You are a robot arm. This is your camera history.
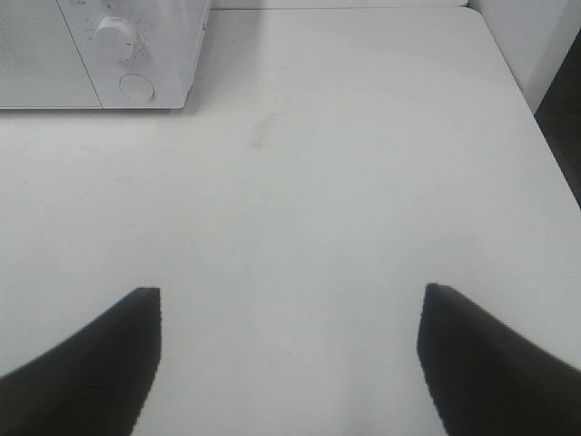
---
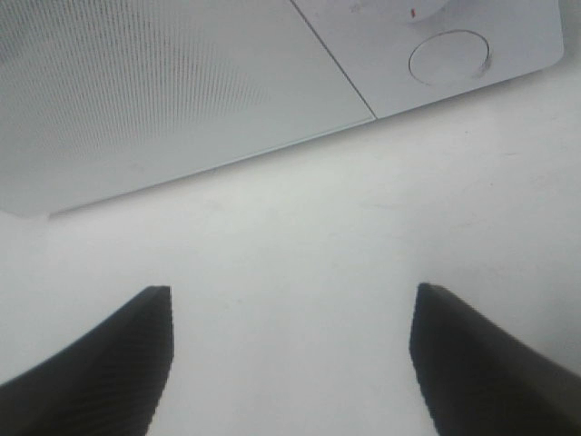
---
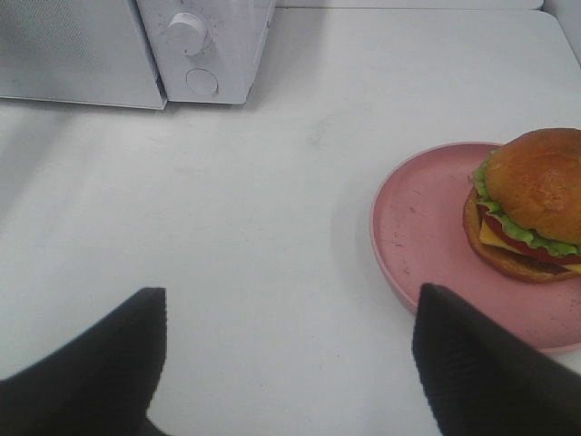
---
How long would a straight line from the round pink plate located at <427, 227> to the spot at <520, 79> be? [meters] 0.259 m
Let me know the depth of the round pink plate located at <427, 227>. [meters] 0.416 m
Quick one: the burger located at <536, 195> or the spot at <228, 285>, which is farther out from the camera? The spot at <228, 285>
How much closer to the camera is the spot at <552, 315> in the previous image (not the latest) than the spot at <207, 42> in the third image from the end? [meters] 0.420 m
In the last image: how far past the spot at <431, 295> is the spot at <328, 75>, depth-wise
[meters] 0.455 m
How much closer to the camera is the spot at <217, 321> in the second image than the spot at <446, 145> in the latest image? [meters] 0.172 m
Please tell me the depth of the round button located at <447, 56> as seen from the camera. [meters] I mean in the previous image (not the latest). 0.197 m
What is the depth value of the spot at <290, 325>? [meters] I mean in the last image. 0.367 m
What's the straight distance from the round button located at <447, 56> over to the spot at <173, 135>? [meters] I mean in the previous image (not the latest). 0.147 m
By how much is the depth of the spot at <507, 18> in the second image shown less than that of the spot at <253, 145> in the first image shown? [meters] 0.301 m
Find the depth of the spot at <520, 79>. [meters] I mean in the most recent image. 0.545 m
